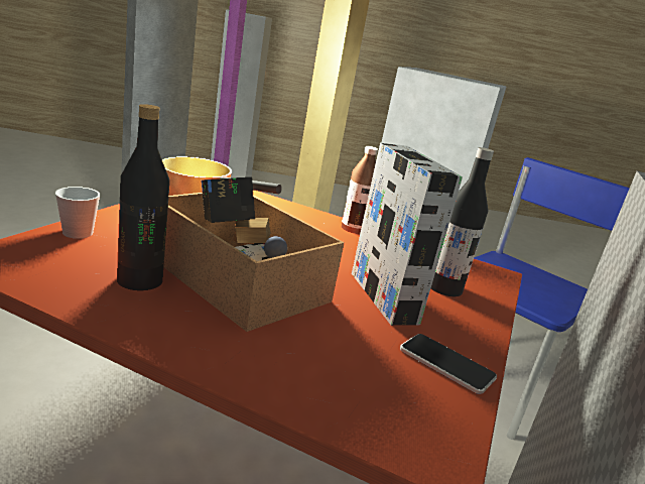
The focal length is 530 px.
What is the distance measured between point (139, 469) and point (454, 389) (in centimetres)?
100.0

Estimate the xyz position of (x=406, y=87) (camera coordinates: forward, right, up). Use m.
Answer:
(2.449, 0.392, 0.721)

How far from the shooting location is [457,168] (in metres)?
2.46

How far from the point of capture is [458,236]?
3.401ft

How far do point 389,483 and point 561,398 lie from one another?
2.196 feet

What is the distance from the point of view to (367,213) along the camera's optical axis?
1036 millimetres

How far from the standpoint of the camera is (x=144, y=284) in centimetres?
88.4

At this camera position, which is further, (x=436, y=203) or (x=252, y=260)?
(x=436, y=203)

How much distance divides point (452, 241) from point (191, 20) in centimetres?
211.2

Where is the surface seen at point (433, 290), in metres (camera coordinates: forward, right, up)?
(1.093, 0.232, -0.102)

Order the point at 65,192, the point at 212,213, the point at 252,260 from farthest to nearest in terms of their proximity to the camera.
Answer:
the point at 65,192 → the point at 212,213 → the point at 252,260

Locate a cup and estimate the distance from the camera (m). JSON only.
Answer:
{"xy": [78, 211], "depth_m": 0.995}

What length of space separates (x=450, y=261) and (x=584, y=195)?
107.6cm

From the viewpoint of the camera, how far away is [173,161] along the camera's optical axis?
1.33 metres

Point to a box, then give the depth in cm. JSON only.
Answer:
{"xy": [404, 231], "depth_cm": 89.5}

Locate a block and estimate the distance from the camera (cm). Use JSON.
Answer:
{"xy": [253, 230], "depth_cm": 97.4}

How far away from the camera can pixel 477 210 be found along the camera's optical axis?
101.5 centimetres

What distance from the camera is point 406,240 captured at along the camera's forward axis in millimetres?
887

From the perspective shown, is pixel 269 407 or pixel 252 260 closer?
pixel 269 407

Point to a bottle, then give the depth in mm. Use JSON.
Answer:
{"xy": [143, 209], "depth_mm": 831}

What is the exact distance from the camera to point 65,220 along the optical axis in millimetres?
1005
